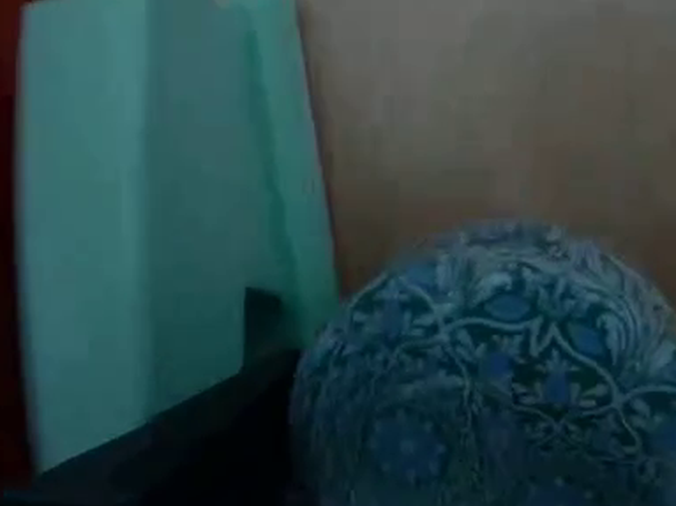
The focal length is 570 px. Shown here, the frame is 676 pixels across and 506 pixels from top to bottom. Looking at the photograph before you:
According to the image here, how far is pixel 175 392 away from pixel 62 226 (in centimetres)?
2.9

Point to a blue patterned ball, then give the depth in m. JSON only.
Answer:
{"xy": [502, 401], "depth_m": 0.069}

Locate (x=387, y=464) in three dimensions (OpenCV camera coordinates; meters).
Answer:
(0.007, 0.029, 0.076)

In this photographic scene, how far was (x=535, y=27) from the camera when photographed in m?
0.093

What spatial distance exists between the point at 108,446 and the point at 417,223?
6.6cm

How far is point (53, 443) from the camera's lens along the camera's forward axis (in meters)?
0.091

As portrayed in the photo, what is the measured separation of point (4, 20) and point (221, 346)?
0.236ft

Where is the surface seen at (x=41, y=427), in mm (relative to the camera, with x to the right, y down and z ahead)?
(-44, 26, 92)

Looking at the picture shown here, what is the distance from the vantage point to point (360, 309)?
78 mm

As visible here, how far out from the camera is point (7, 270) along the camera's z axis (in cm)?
10.7

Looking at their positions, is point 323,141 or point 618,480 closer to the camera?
point 618,480

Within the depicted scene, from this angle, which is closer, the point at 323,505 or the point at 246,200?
the point at 323,505

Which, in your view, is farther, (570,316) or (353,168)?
(353,168)

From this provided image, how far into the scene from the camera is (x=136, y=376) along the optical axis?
85 mm

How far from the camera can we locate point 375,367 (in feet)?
0.250

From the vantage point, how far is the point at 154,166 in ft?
0.292

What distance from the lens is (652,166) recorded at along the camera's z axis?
0.295ft
